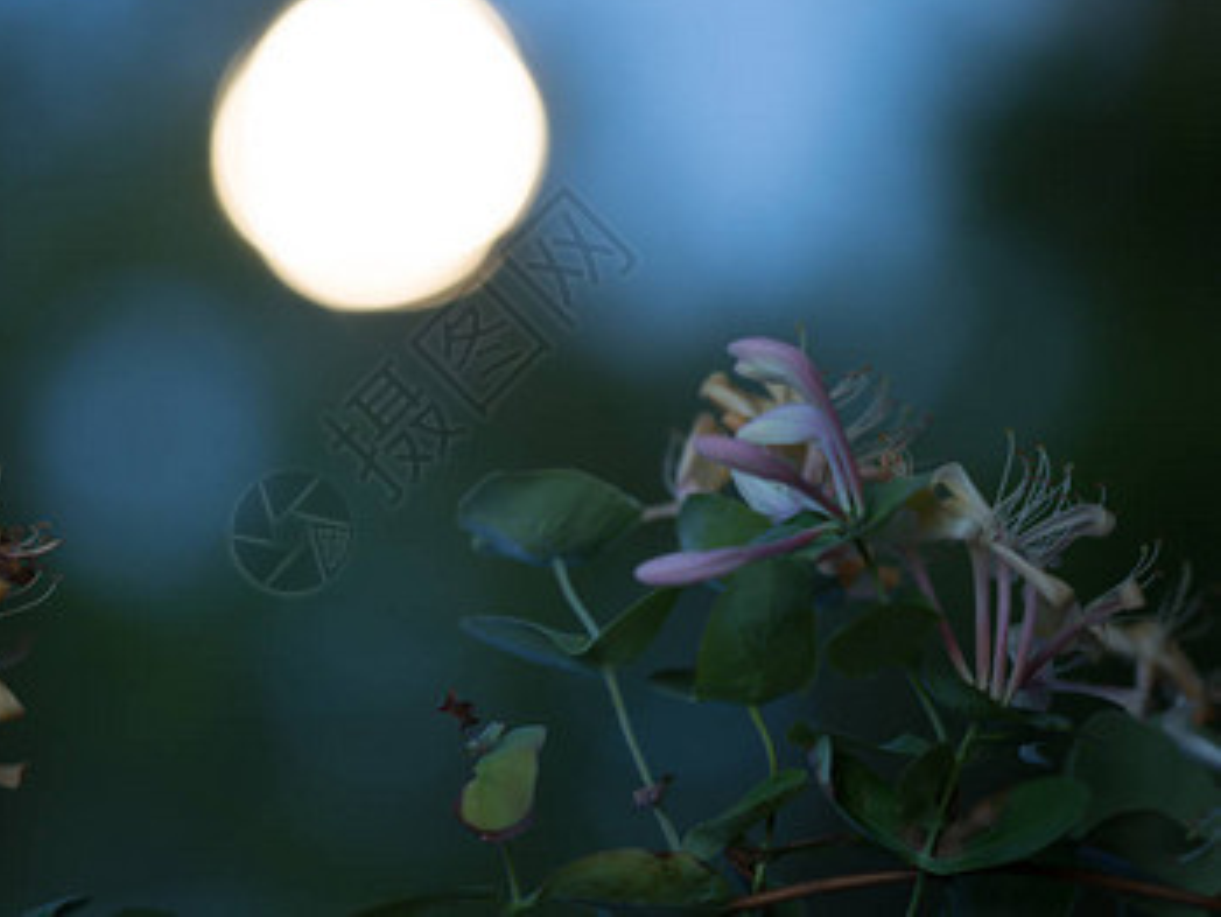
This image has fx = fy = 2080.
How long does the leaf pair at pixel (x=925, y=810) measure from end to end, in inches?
2.0 in
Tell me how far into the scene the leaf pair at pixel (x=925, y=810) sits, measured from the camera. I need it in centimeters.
42.1 cm
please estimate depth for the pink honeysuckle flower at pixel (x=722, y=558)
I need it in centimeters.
40.8 cm
